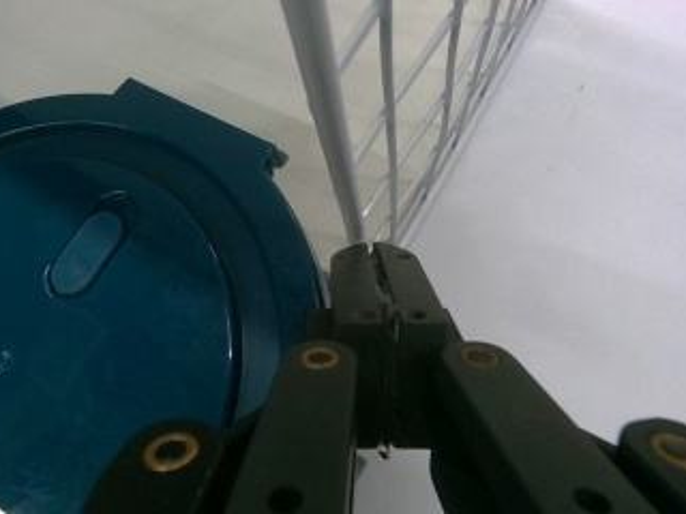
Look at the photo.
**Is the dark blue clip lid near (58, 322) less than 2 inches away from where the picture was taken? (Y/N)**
N

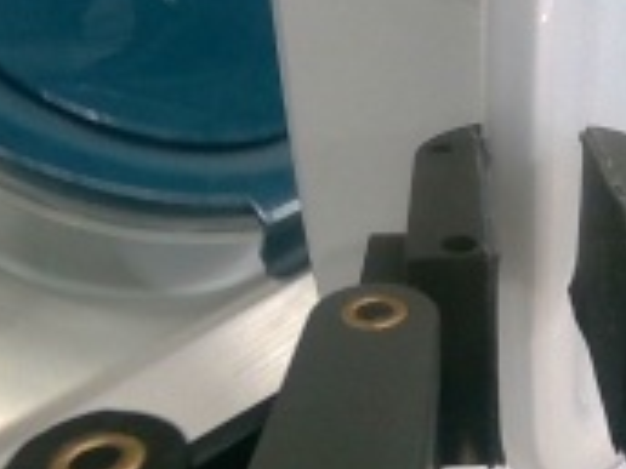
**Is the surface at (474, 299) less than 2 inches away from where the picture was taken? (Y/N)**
N

